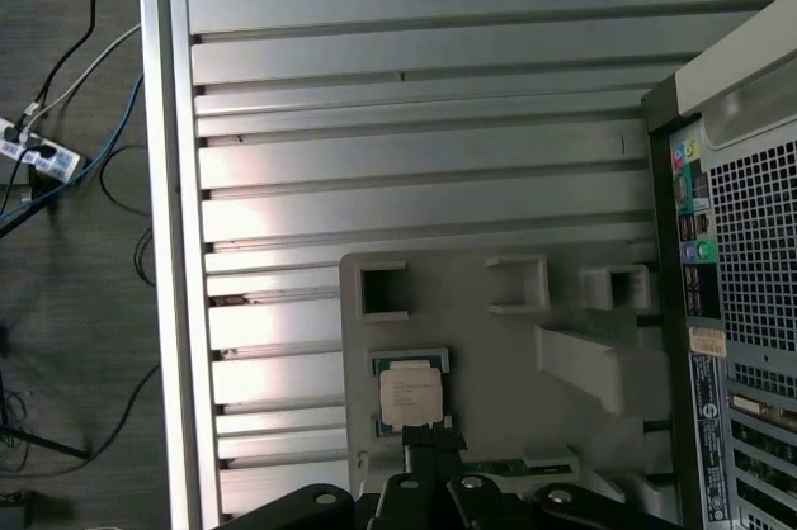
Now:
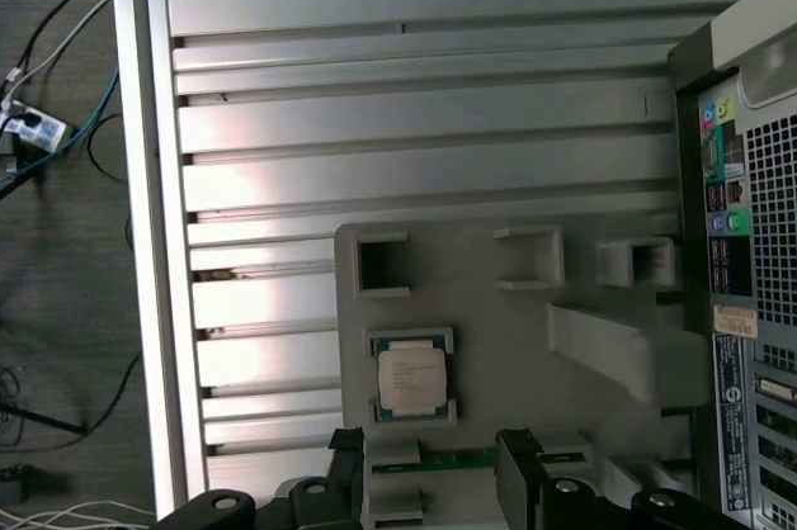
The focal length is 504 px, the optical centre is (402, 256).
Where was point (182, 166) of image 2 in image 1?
[201, 201]
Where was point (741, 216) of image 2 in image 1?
[709, 245]
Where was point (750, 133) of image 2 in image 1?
[713, 171]
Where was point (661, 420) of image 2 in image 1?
[644, 435]
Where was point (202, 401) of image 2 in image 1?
[216, 417]
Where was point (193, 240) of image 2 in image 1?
[210, 268]
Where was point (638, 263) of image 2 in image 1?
[617, 288]
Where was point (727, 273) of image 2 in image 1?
[700, 297]
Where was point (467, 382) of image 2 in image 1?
[462, 399]
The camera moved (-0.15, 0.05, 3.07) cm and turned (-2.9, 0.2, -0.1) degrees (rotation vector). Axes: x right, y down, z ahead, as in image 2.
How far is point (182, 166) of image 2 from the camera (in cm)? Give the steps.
Same point in image 1: (201, 201)
Lens distortion: small
With the camera's turn undone = (201, 201) rotated by (2.9, -0.2, 0.1) degrees = (198, 175)
Shift in x = 198 − 182 = 16 px
Pixels from centre = 198 − 402 = -204 px
Depth = (focal length × move right − pixels from centre × move ahead) / shift = (504 × (-0.15) − (-204) × 3.07) / 16 = (-75.6 − (-626.28)) / 16 = 550.68 / 16 = 34.4 cm
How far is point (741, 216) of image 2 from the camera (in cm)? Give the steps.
Same point in image 1: (709, 245)
Lens distortion: small
With the camera's turn undone = (709, 245) rotated by (2.9, -0.2, 0.1) degrees = (707, 220)
Shift in x = 707 − 741 = -34 px
Pixels from centre = 707 − 402 = 305 px
Depth = (focal length × move right − pixels from centre × move ahead) / shift = (504 × (-0.15) − 305 × 3.07) / (-34) = (-75.6 − 936.35) / (-34) = -1011.95 / (-34) = 29.8 cm
